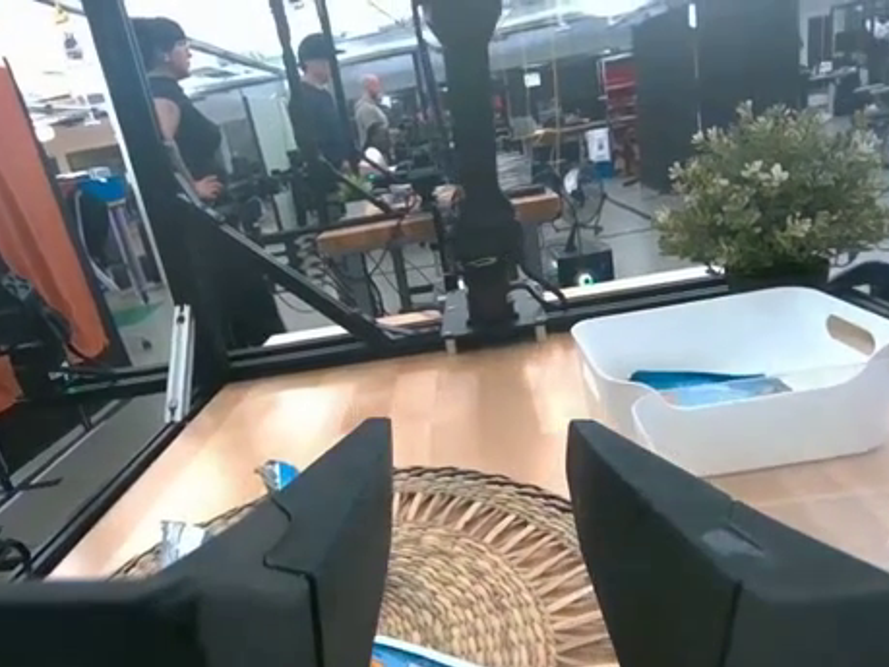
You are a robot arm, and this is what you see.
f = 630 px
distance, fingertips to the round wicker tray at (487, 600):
26.5 cm
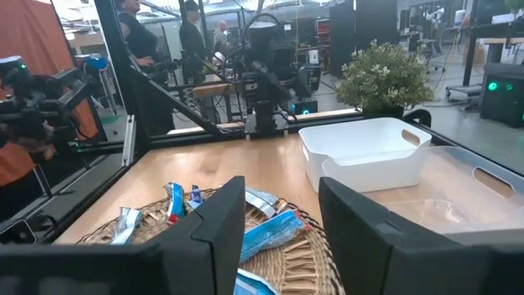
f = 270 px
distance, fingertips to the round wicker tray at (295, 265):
22.8 cm
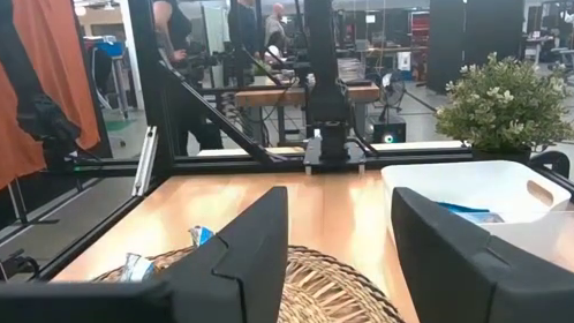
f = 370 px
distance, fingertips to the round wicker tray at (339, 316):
28.5 cm
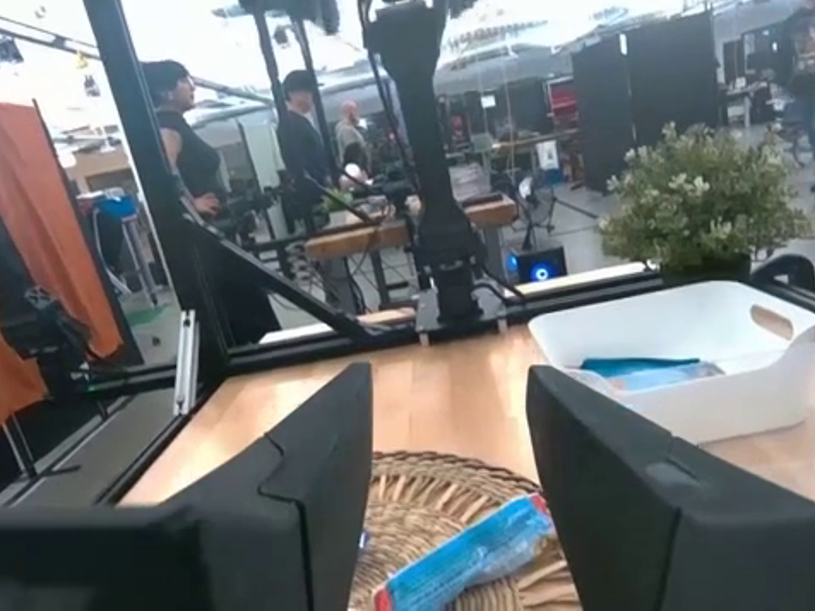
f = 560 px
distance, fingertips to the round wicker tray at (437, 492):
34.4 cm
